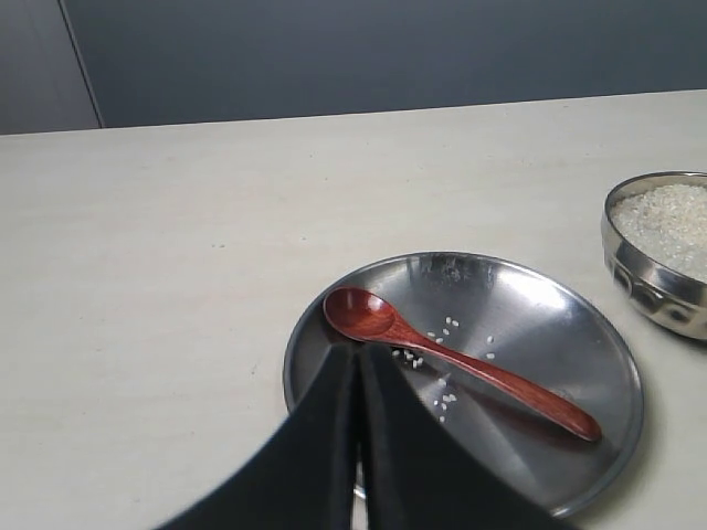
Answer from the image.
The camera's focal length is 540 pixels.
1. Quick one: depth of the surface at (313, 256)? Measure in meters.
Its depth is about 0.426 meters.
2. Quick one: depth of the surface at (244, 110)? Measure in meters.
Its depth is about 0.913 meters.
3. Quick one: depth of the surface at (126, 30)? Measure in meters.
Its depth is about 0.825 meters.
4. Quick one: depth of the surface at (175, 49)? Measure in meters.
Its depth is about 0.846 meters.
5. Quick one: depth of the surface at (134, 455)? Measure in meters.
Its depth is about 0.289 meters.
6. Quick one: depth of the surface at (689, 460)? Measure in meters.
Its depth is about 0.277 meters.
